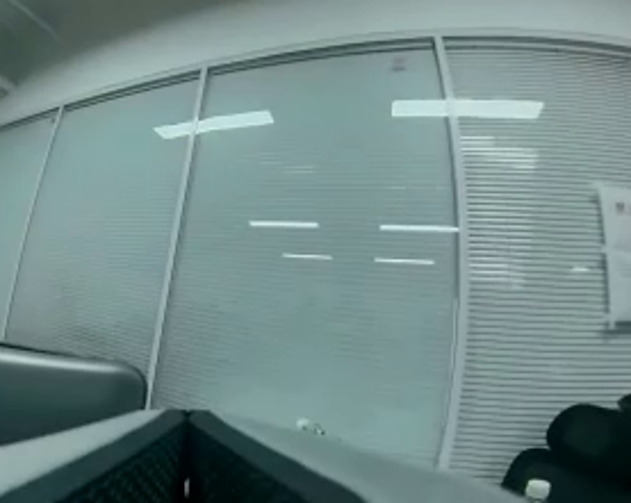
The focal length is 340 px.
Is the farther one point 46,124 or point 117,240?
point 46,124

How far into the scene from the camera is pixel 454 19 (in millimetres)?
1478

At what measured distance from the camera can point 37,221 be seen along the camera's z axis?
160.4 cm

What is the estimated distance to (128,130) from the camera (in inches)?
64.66

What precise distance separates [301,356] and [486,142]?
1.066 metres

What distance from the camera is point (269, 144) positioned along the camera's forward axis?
147.6cm

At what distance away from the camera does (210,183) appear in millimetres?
1471

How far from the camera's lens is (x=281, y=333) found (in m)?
1.282

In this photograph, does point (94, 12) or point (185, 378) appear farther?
point (94, 12)

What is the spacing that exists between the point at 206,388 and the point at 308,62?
5.034 ft

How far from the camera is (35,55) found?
208.4cm

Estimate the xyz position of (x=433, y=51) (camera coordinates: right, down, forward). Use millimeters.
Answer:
(574, -866, 1463)

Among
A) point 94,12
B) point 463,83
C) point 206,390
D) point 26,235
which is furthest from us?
point 94,12

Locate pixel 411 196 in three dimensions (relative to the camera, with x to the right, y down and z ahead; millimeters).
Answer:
(360, -199, 1329)

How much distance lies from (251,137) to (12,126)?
85.36 inches

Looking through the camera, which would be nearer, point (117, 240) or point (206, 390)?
point (206, 390)

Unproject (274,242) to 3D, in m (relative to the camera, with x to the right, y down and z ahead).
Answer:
(-0.159, -0.036, 1.368)

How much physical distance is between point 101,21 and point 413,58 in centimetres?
228.1

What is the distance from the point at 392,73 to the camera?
4.834ft

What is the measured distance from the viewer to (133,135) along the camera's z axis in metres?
1.628

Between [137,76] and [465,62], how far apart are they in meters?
1.757

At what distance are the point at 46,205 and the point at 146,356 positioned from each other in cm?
120.1

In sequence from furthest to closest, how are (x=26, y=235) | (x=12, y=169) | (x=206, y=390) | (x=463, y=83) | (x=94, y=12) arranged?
(x=94, y=12) → (x=12, y=169) → (x=26, y=235) → (x=463, y=83) → (x=206, y=390)
